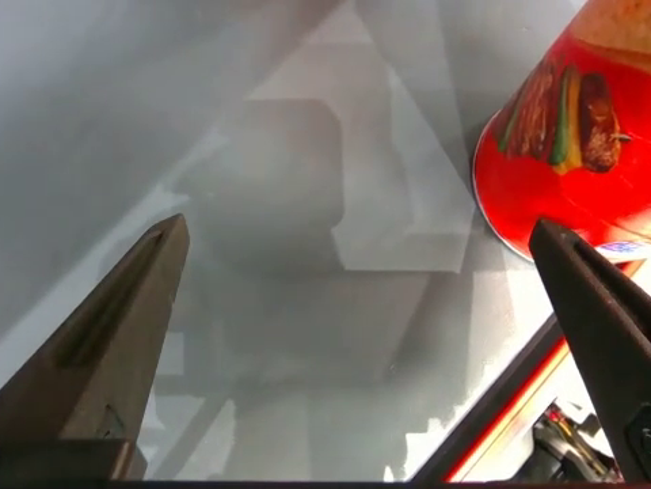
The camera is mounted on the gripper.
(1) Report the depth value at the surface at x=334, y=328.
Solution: ~159 mm
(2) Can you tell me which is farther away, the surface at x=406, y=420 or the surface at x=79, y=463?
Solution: the surface at x=406, y=420
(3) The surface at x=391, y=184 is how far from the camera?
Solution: ~165 mm
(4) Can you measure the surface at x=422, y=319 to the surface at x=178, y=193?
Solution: ~101 mm
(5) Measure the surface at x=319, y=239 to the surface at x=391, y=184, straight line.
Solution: ~34 mm
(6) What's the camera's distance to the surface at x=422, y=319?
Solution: ~160 mm
